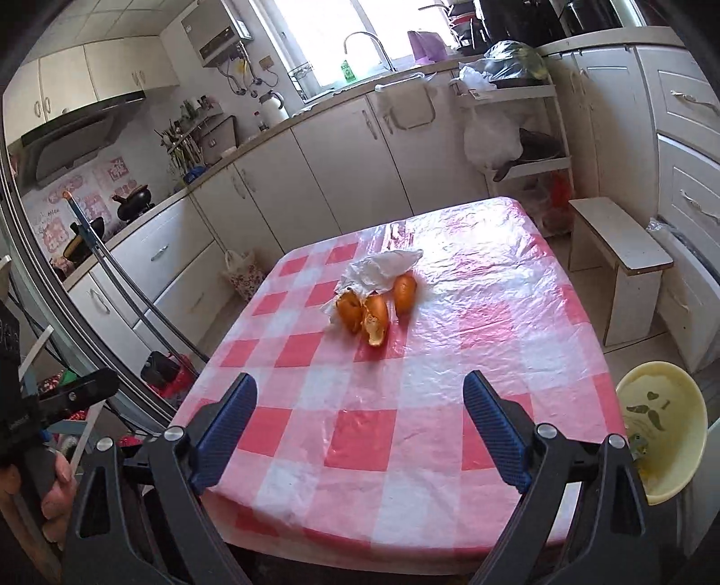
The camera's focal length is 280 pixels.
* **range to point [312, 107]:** 969 millimeters.
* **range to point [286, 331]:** 377 millimeters.
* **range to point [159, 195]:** 1547 millimeters.
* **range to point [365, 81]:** 1256 millimeters.
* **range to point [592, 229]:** 516 millimeters.
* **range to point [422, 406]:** 212 millimeters.
